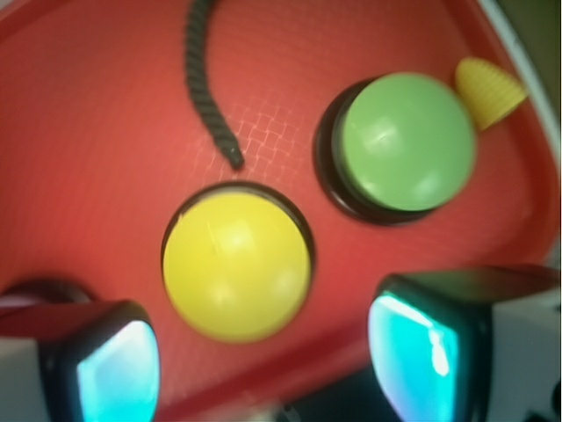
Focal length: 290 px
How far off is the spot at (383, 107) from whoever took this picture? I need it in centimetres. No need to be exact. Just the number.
14
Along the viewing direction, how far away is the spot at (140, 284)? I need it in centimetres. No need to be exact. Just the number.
17
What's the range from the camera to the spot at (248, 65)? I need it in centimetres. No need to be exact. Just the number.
18
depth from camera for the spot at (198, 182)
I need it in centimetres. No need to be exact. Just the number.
17
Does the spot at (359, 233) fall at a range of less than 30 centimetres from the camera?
yes
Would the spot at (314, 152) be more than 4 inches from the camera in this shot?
yes
